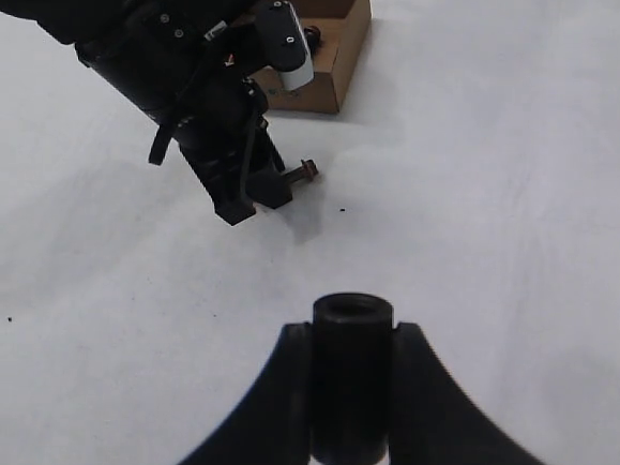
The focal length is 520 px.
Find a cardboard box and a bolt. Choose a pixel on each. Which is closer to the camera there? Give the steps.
Cardboard box: at (329, 2), depth ≈ 57.6 cm
Bolt: at (307, 169), depth ≈ 44.8 cm
Depths: 44.8 < 57.6
Closer: bolt
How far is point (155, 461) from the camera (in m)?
0.343
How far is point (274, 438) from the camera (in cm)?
6.8
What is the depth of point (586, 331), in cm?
35.5
